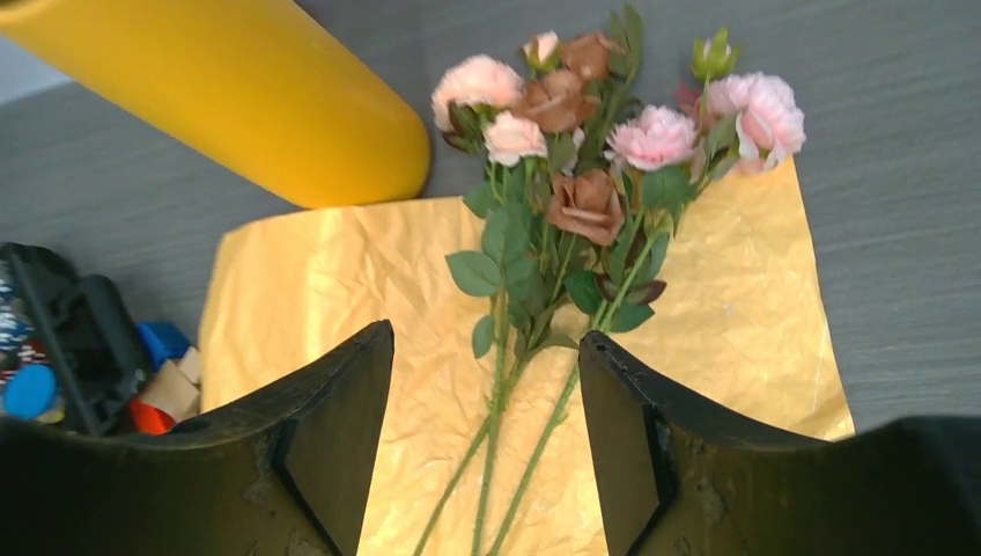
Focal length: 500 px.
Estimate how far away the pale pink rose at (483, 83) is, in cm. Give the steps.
Actual span ≈ 7.0 cm
Endpoints: (432, 105), (514, 71)
Span in pixels = √((514 − 432)² + (105 − 71)²) = 89 px
Distance = focal length × actual span ÷ span in pixels = 500 × 7.0 ÷ 89 = 39.3 cm
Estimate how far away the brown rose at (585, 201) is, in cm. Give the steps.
Actual span ≈ 5.2 cm
Endpoints: (554, 187), (623, 218)
Span in pixels = √((623 − 554)² + (218 − 187)²) = 76 px
Distance = focal length × actual span ÷ span in pixels = 500 × 5.2 ÷ 76 = 34.2 cm
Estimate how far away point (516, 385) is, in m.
0.383
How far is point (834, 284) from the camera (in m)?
0.337
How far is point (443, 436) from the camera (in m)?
0.392
